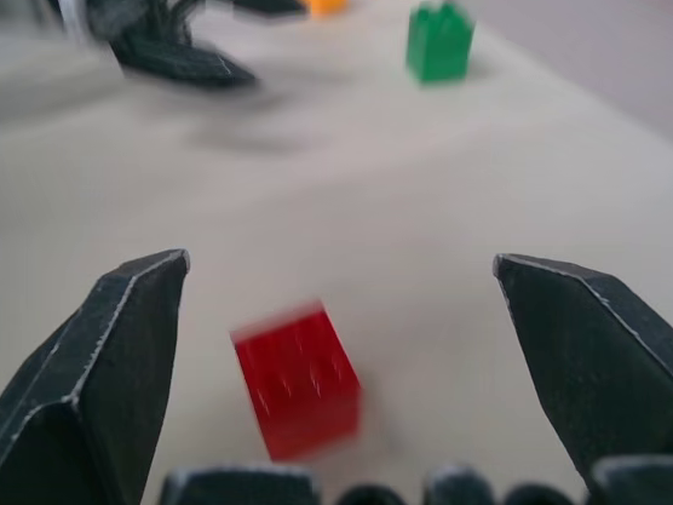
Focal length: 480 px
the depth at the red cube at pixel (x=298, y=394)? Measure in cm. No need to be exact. approx. 14 centimeters
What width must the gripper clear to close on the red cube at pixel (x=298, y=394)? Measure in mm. approx. 31 millimeters
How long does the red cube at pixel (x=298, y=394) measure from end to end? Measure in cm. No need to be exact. approx. 4 centimeters
